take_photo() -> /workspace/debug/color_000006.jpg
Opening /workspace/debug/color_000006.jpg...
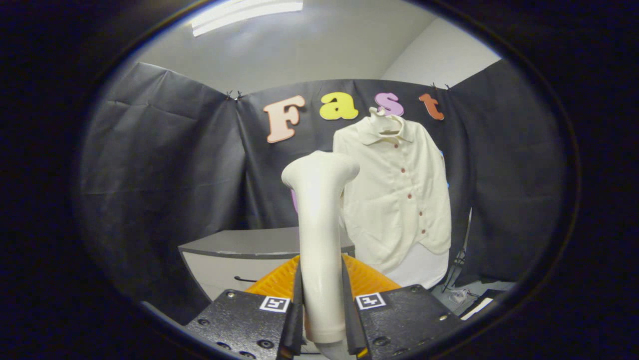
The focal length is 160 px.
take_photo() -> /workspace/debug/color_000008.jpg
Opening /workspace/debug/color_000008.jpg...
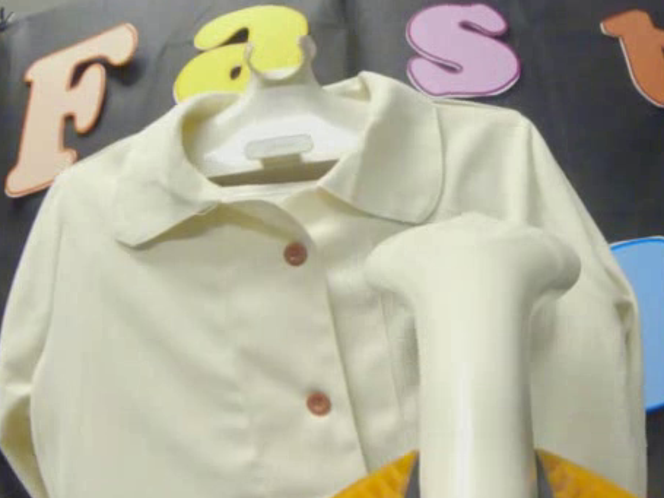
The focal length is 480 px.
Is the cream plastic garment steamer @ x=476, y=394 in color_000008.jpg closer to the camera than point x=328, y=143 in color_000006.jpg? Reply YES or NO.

YES

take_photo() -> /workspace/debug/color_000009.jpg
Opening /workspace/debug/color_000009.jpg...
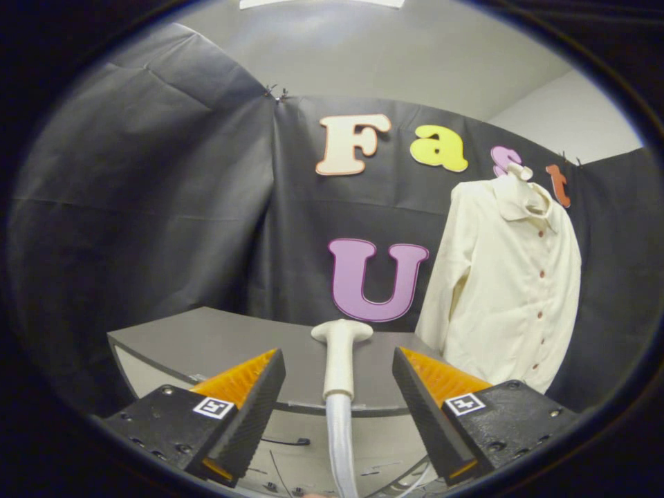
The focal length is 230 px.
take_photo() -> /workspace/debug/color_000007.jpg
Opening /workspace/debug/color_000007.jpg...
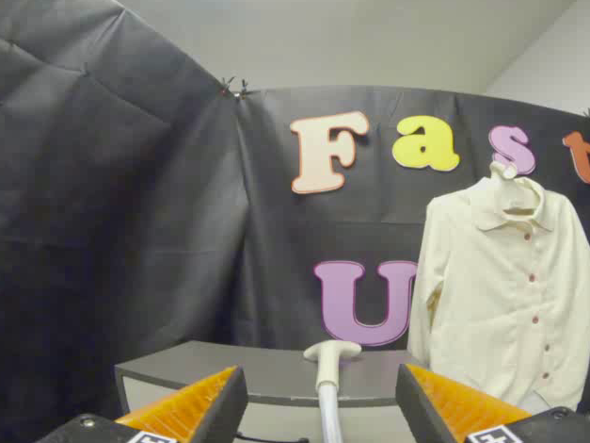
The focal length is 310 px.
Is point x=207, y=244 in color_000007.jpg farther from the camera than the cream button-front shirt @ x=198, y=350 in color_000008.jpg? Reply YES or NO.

YES

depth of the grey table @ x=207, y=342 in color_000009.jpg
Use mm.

272 millimeters

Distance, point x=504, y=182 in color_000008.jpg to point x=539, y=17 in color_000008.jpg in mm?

696 millimeters

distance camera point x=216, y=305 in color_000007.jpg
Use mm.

752 millimeters

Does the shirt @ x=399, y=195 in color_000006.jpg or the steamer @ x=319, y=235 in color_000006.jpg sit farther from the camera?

the shirt

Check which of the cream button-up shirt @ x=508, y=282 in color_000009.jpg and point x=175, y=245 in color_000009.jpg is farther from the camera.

point x=175, y=245 in color_000009.jpg

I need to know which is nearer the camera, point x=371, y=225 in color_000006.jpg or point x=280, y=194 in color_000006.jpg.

point x=371, y=225 in color_000006.jpg

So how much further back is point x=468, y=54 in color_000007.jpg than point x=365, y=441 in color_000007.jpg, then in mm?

1527 millimeters

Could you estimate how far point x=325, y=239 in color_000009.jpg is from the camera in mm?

730 millimeters

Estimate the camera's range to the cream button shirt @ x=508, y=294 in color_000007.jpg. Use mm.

463 millimeters

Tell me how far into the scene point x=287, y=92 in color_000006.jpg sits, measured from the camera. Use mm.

911 millimeters

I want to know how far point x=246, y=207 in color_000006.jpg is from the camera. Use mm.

795 millimeters

